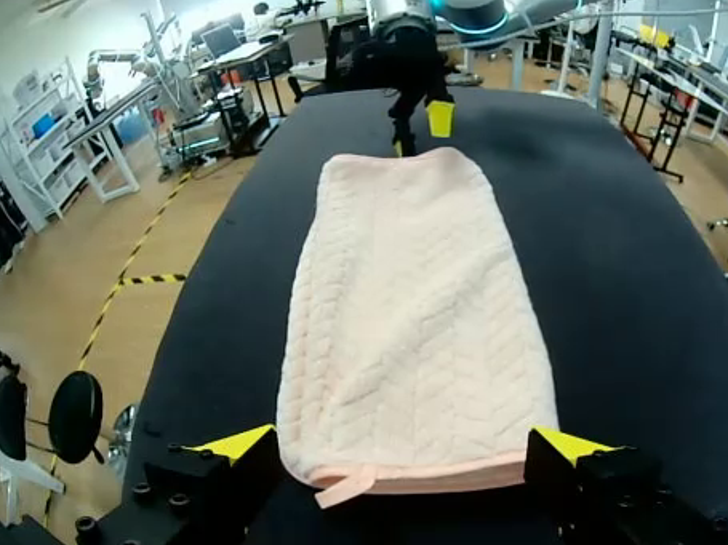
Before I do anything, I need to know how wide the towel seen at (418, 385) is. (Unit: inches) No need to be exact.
8 in or so.
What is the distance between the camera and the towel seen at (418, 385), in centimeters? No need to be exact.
About 23 cm.
